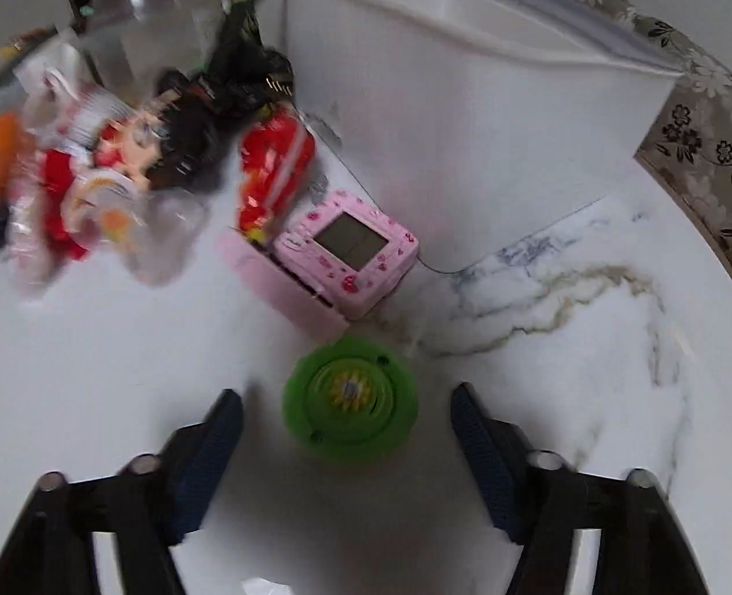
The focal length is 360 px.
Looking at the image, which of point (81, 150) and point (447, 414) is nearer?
point (447, 414)

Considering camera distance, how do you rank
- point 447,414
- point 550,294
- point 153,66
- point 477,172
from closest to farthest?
point 477,172 < point 447,414 < point 550,294 < point 153,66

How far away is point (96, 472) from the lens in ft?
0.349

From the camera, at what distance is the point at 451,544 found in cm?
10.3

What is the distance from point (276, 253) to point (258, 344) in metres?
0.038

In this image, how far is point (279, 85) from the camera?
174 mm

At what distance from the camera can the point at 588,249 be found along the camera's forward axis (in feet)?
0.552

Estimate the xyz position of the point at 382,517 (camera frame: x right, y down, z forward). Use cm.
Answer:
(0.7, 7.7, 10.8)

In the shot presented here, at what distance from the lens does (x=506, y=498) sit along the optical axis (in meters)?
0.063

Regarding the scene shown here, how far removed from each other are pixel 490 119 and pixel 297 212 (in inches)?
4.17

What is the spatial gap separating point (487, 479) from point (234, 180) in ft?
0.618

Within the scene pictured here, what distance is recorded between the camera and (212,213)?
17.4 cm

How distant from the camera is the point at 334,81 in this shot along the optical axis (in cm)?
13.8

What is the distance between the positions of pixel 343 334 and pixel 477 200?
7.2 centimetres

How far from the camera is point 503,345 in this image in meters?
0.141

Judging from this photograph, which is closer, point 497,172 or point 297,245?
point 497,172

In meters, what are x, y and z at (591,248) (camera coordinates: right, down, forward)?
(0.126, -0.028, 0.169)
